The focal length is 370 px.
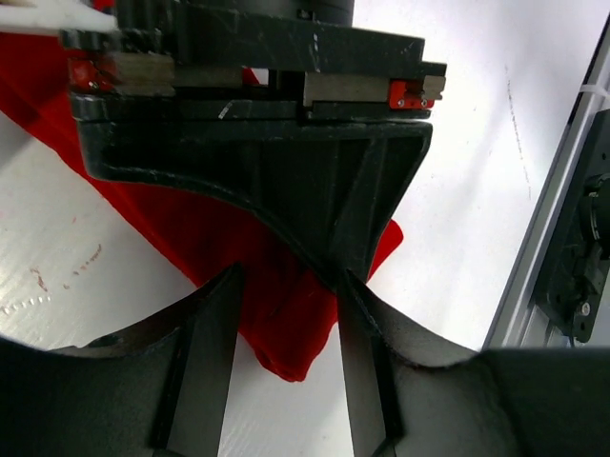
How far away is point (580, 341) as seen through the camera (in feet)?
0.922

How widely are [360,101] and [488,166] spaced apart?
0.189 m

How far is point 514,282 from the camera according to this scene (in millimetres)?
261

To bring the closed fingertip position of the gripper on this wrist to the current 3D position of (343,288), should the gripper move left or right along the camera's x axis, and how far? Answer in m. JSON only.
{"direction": "right", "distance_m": 0.019}

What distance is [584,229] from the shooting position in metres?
0.286

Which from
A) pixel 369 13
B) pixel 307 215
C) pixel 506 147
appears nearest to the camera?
pixel 307 215

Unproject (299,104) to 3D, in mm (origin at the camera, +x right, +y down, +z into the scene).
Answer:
(-1, -32, 93)

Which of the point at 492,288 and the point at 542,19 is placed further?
the point at 542,19

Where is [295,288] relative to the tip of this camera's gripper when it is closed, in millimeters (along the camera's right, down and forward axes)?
(3, 7, 9)

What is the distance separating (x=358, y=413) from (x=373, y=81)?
85 millimetres

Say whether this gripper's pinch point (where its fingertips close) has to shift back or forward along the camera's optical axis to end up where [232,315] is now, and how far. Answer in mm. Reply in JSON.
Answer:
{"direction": "back", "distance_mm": 20}

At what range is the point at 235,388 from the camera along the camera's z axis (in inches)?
6.25

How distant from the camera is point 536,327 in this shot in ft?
0.880

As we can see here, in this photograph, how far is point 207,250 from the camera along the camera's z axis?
150mm

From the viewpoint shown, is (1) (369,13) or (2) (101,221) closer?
(2) (101,221)

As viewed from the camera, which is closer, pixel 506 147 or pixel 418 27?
pixel 418 27

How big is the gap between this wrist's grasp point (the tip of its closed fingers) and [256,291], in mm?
17

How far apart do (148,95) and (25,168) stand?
0.086 meters

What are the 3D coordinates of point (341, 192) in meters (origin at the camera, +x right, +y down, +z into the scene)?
(0.013, -0.013, 0.124)

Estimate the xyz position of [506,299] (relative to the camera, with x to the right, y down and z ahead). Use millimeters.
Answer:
(140, 47, 255)

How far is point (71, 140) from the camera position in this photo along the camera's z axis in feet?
0.414

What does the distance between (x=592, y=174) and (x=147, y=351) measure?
36.3cm

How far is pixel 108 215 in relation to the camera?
13.9 cm

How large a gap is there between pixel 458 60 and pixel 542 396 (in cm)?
26.2

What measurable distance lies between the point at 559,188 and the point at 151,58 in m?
0.323

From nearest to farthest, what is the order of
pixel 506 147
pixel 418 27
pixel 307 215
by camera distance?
pixel 307 215 < pixel 418 27 < pixel 506 147

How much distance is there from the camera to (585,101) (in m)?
0.326
